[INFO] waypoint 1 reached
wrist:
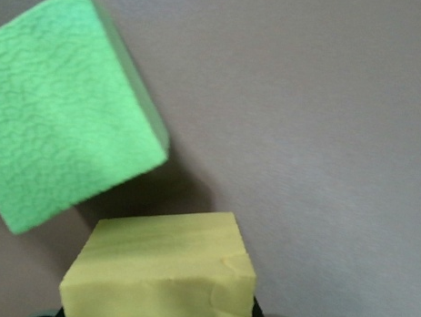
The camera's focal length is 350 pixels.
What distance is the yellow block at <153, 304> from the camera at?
110 millimetres

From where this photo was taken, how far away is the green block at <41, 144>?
109 millimetres

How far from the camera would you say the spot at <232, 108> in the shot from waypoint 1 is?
173 millimetres

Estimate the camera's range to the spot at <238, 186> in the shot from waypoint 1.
181 millimetres

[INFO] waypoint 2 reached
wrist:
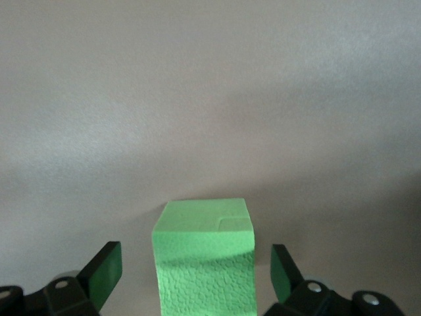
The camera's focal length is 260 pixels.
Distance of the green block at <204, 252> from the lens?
146 millimetres

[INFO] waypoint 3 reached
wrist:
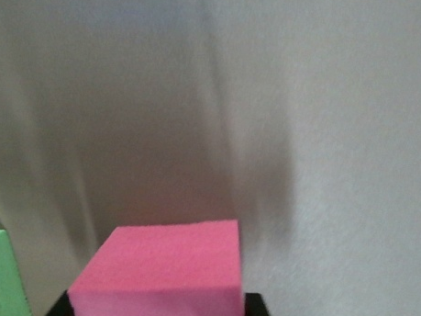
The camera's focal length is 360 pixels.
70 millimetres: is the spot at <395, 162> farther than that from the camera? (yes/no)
yes

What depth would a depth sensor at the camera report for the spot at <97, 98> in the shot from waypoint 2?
194 millimetres

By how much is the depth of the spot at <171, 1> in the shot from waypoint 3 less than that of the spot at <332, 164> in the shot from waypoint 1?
33 millimetres

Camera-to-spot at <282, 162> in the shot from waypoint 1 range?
181 millimetres

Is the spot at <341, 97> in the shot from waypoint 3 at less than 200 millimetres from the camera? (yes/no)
yes

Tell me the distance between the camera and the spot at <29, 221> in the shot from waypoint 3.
174 millimetres

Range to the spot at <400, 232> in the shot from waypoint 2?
200 millimetres

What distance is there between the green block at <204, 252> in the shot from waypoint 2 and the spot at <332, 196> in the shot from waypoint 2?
113 millimetres

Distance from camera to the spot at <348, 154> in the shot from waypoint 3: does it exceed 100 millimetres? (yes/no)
yes

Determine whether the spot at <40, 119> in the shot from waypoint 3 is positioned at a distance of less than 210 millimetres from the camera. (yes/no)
yes

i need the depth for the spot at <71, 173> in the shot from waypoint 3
168 millimetres

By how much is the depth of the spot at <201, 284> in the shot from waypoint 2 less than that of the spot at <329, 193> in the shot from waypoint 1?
37 millimetres

